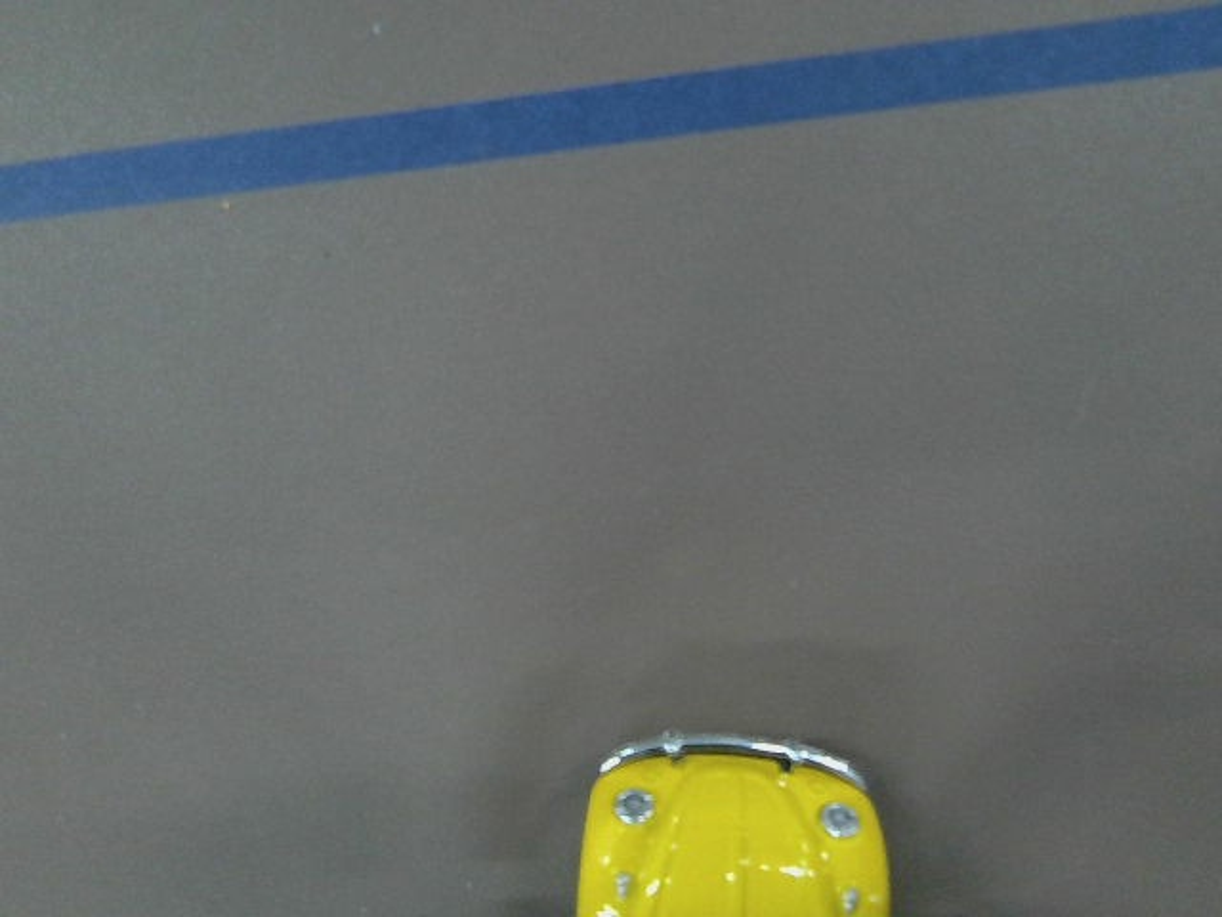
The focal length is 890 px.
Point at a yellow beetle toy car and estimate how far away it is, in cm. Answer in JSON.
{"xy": [707, 826], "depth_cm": 13.3}
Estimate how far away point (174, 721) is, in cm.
15.8
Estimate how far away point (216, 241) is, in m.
0.152
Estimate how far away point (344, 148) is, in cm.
15.0
